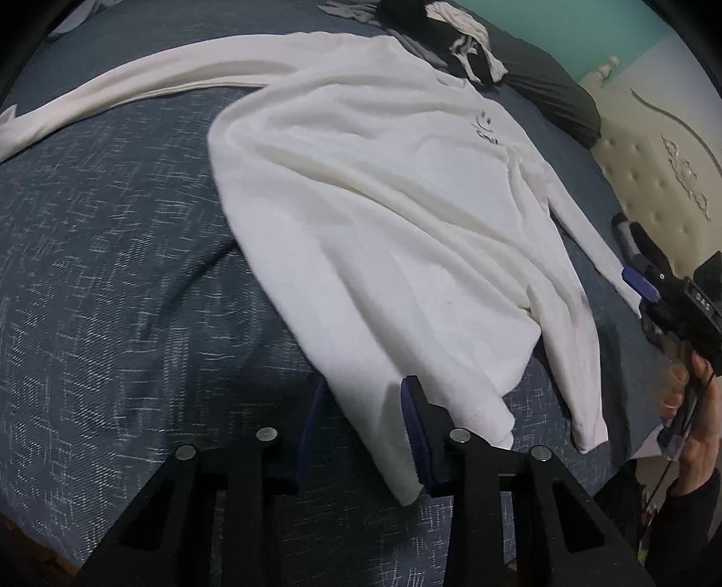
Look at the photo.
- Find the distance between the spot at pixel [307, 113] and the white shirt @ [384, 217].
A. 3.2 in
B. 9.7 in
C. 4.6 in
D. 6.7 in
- C
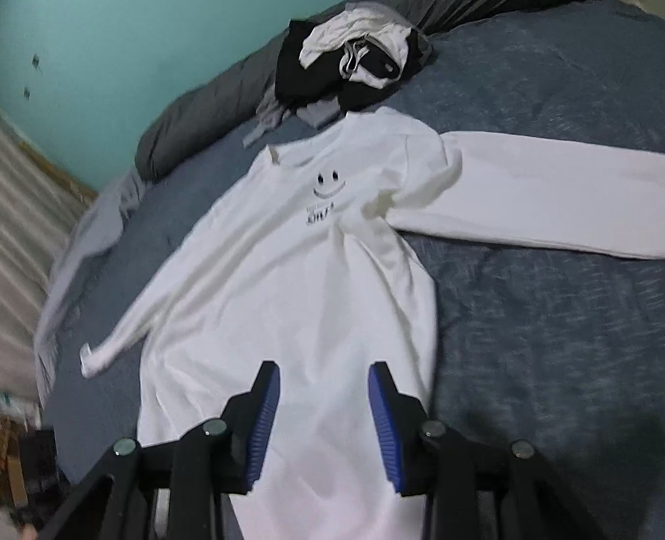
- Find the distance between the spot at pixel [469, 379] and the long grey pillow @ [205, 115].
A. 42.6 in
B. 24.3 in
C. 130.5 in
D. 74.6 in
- A
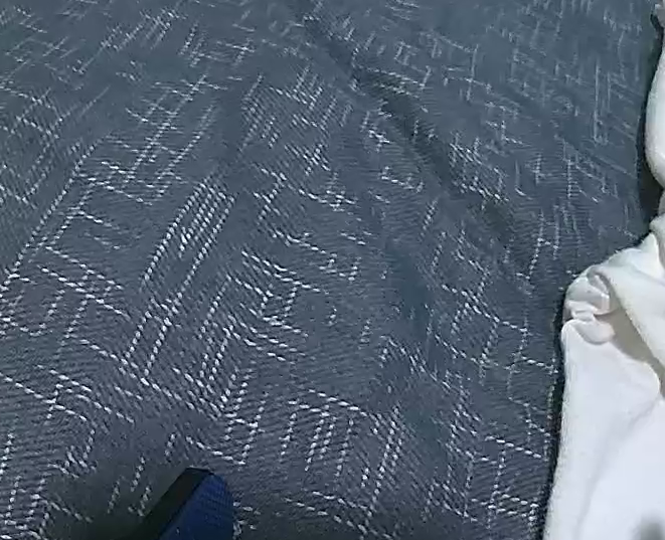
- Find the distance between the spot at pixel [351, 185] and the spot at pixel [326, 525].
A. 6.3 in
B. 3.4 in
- B
